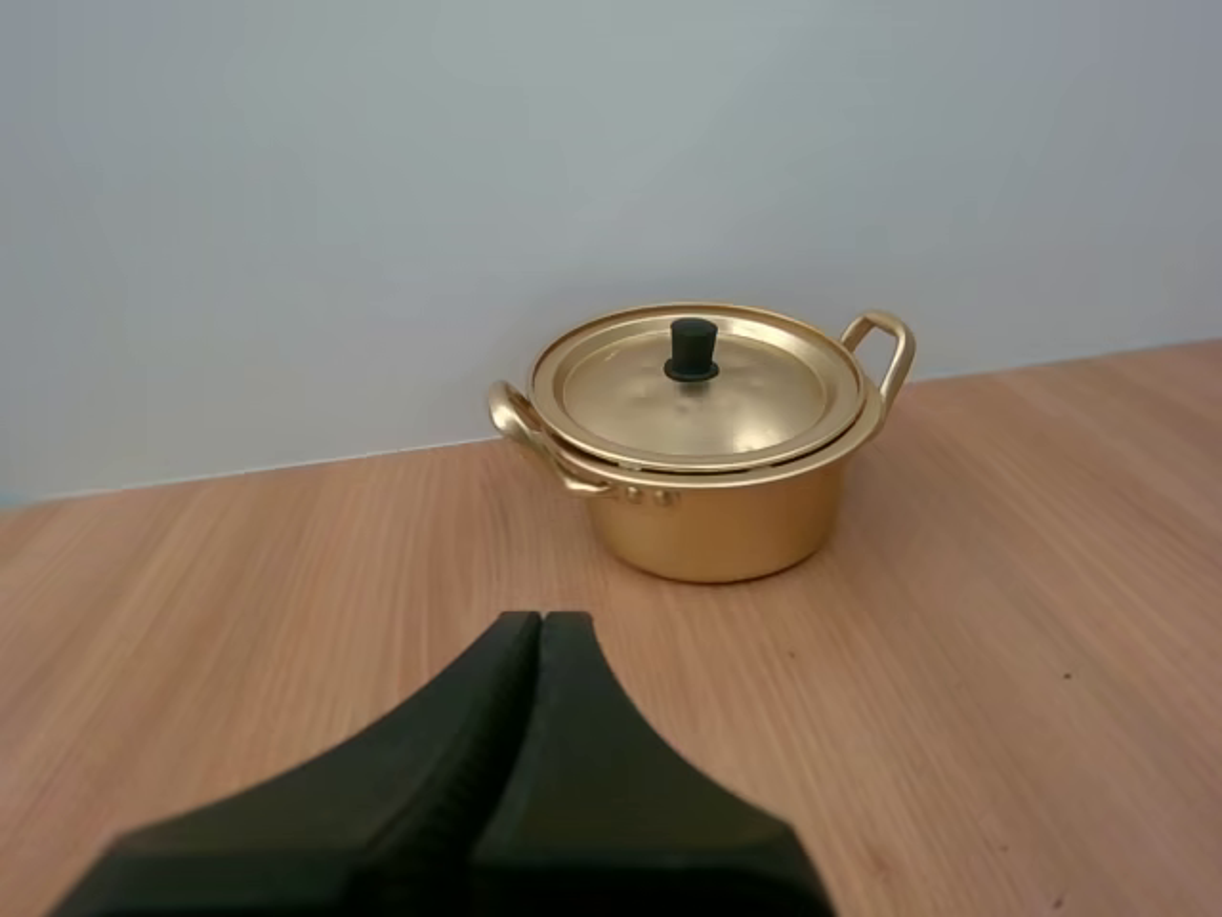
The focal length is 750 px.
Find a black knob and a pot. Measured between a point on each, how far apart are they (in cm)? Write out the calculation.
Black knob: at (694, 335), depth: about 35.3 cm
Pot: at (707, 425), depth: about 33.5 cm
Difference across the image: about 4.4 cm
Depth difference = 35.3 - 33.5 = 1.8 cm
Straight-line distance = sqrt(difference across the image^2 + depth difference^2) = sqrt(4.4^2 + 1.8^2) = 4.8 cm
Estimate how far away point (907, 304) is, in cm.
49.9
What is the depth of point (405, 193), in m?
0.42
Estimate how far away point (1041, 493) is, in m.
0.39
